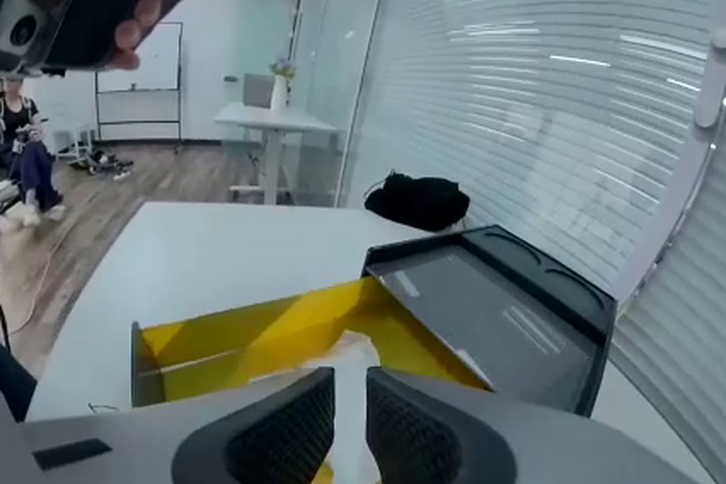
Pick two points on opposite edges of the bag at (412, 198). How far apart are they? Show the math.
Physical size ≈ 18.8 cm
Opposite edges: (375, 189), (466, 212)
Apparent size = sqrt((466 - 375)^2 + (212 - 189)^2) = 94 px
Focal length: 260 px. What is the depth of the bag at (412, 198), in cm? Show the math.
Distance = focal length * physical size / apparent size = 260 * 18.8 / 94 = 52.0 cm
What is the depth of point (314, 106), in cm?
174.2
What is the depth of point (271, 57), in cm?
307.8
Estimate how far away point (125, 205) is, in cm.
164.3
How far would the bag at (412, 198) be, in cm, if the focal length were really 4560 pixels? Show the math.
Distance = focal length * physical size / apparent size = 4560 * 18.8 / 94 = 912.0 cm
